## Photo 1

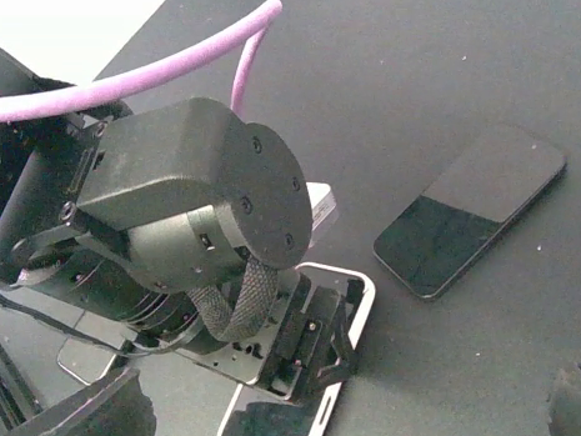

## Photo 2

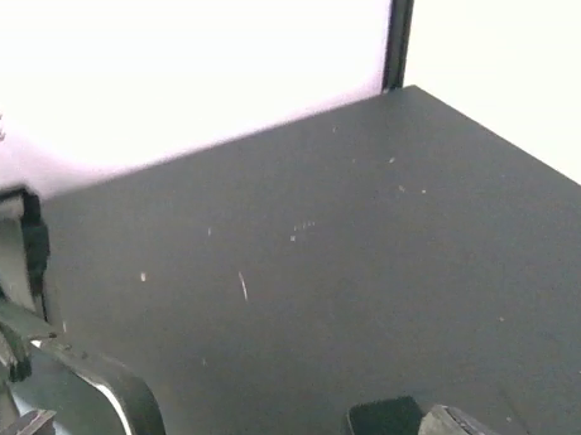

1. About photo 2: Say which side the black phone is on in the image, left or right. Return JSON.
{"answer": "right"}
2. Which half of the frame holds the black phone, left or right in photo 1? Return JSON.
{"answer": "right"}
